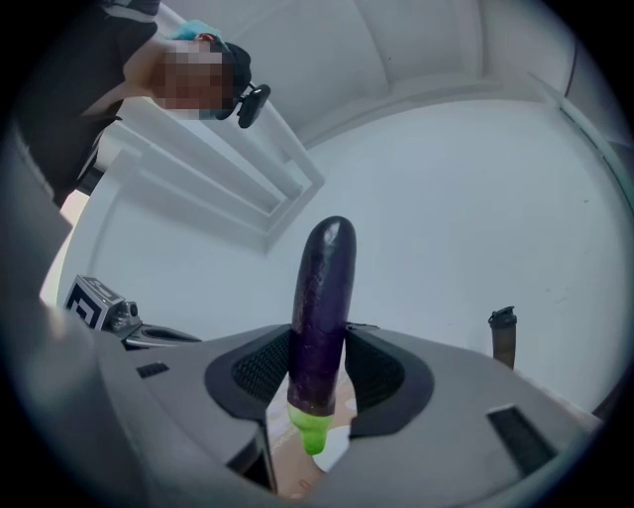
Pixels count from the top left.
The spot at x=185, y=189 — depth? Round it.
68 cm

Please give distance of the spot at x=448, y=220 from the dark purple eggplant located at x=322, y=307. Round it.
81 cm

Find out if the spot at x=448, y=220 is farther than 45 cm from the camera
yes

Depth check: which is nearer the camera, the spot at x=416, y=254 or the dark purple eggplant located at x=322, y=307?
the dark purple eggplant located at x=322, y=307

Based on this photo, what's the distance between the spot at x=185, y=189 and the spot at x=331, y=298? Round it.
106 cm

